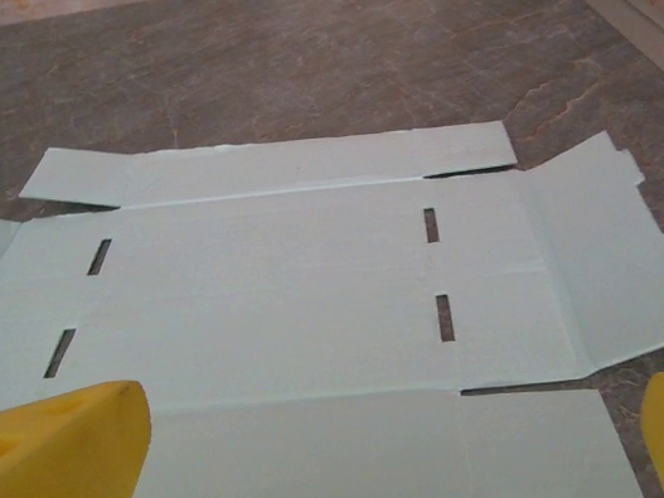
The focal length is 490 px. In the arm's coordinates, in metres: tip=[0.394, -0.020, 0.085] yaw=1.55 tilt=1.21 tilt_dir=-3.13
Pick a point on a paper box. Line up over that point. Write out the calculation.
Paper box: at (297, 281)
Where the gripper would land: (415, 497)
Gap right in the picture ≈ -0.045 m
Gap up in the picture ≈ 0.079 m
Picture right, in the arm's axes = (cos(yaw), sin(yaw)) = (cos(1.55), sin(1.55)) = (0.021, 1.000)
Picture up, in the arm's axes = (-sin(yaw), cos(yaw)) = (-1.000, 0.021)
Move = gap right × picture right + gap up × picture up = -0.045 × (0.021, 1.000) + 0.079 × (-1.000, 0.021) = (-0.080, -0.043) m
New position = tip + move = (0.394, -0.020) + (-0.080, -0.043) = (0.314, -0.063) m
Distance to move = √((-0.080)² + (-0.043)²) = 0.091 m
Lined up already (within 0.02 m)? 0.091 ≥ 0.02, so no
